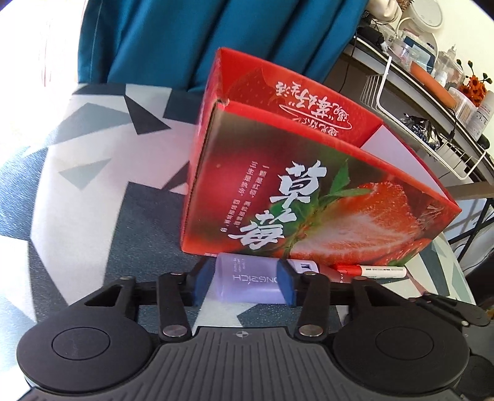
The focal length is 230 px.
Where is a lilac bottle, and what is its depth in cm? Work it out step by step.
Location: (246, 279)
Edge pixels: (249, 302), (251, 255)
Size in the image = √((251 − 249)² + (302 − 255)²) = 47 px
True size ≈ 3.7 cm
Depth = focal length × true size / size in the image = 230 × 3.7 / 47 = 18.1 cm
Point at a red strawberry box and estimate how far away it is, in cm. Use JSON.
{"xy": [295, 171], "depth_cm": 13.3}
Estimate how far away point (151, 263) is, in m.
0.170
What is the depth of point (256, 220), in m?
0.161
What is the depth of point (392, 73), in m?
0.352
